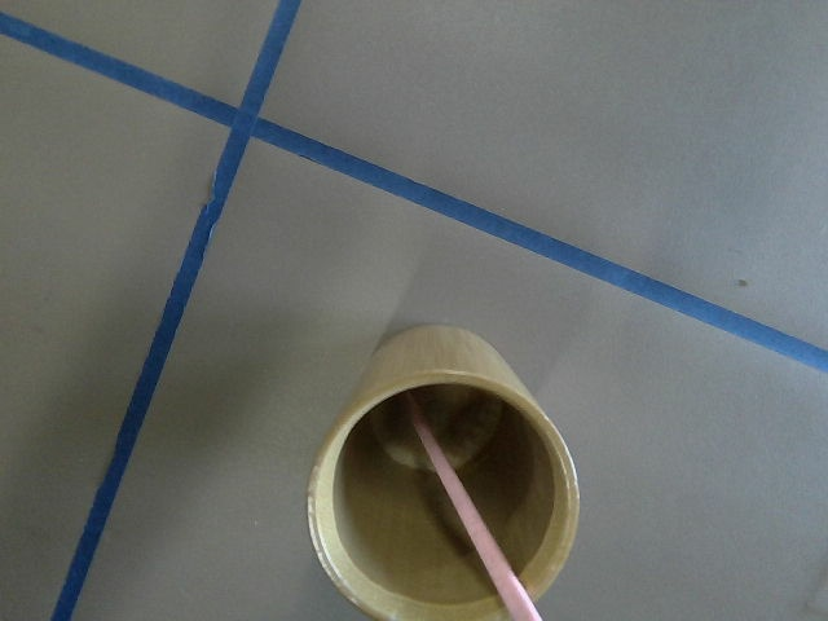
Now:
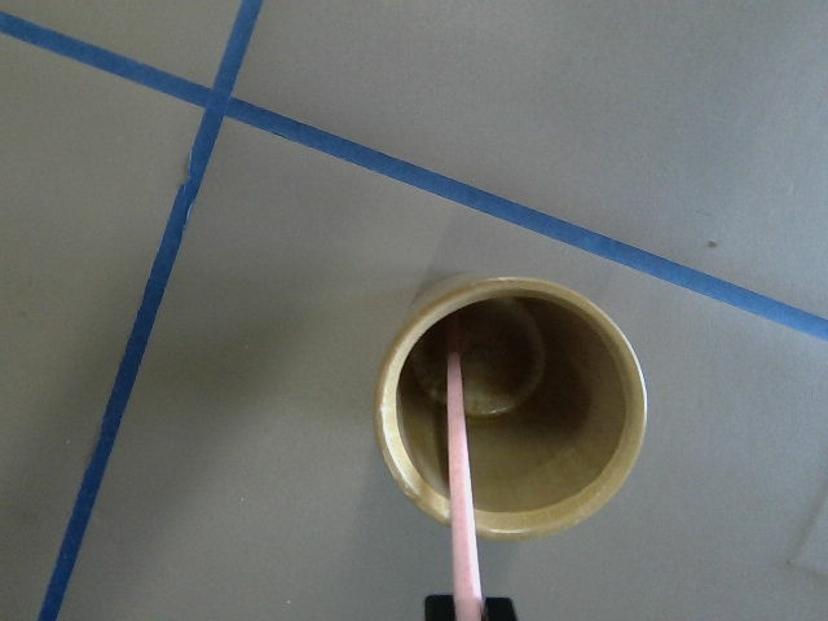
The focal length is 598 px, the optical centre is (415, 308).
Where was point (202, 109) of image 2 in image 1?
[228, 129]
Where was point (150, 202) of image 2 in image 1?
[172, 221]
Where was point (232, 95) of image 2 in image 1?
[259, 115]
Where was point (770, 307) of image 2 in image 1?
[798, 348]
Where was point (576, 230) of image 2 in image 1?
[604, 264]
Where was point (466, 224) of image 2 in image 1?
[493, 254]
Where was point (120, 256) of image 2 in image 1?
[140, 275]
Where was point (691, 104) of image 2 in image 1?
[727, 140]
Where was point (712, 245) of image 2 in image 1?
[742, 284]
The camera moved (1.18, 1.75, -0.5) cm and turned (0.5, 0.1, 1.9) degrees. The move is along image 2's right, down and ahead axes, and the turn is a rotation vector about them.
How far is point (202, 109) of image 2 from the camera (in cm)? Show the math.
In image 1: (228, 129)
Lens distortion: small
With the camera's turn undone = (228, 129) rotated by (-0.5, -0.1, -1.9) degrees = (222, 141)
Parallax in y = 141 - 109 = 32 px
Pixels from centre = 141 - 308 = -167 px
Depth = (focal length · move down - pixels from centre · move ahead) / parallax = (598 · 1.75 - (-167) · (-0.5)) / 32 = (1046.5 - 83.5) / 32 = 963 / 32 = 30.1 cm
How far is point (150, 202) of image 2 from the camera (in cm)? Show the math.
In image 1: (172, 221)
Lens distortion: small
With the camera's turn undone = (172, 221) rotated by (-0.5, -0.1, -1.9) degrees = (168, 234)
Parallax in y = 234 - 202 = 32 px
Pixels from centre = 234 - 308 = -74 px
Depth = (focal length · move down - pixels from centre · move ahead) / parallax = (598 · 1.75 - (-74) · (-0.5)) / 32 = (1046.5 - 37) / 32 = 1009.5 / 32 = 31.5 cm
